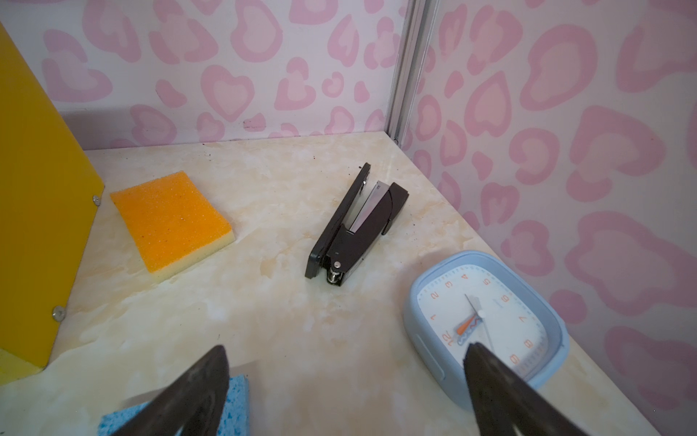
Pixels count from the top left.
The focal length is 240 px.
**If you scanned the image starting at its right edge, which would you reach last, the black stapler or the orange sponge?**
The orange sponge

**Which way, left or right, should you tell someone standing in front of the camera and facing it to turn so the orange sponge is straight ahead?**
Right

